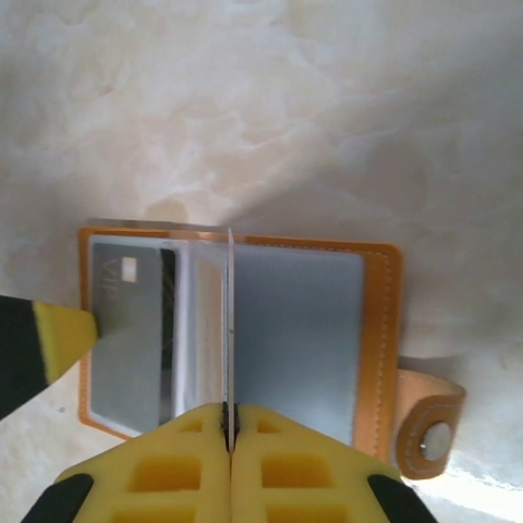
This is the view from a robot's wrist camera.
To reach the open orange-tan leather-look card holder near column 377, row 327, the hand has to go right.
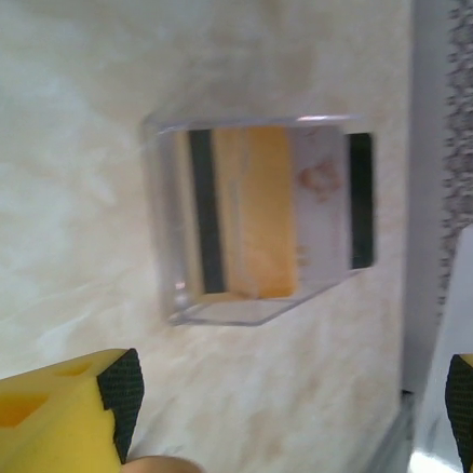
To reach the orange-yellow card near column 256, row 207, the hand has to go left.
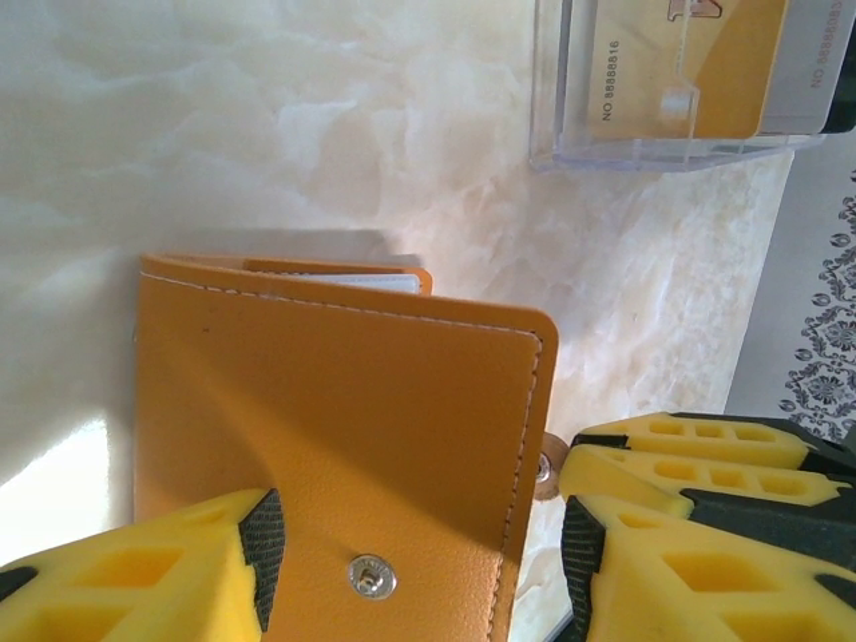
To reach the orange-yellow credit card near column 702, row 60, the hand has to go right.
